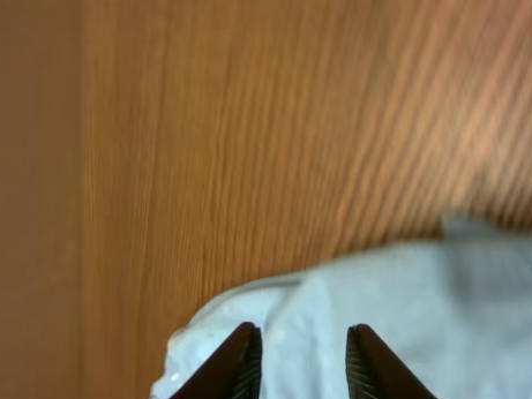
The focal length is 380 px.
Input: How close are the fingertips to the cloth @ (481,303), distance-wise? Round it.
Output: 13 centimetres
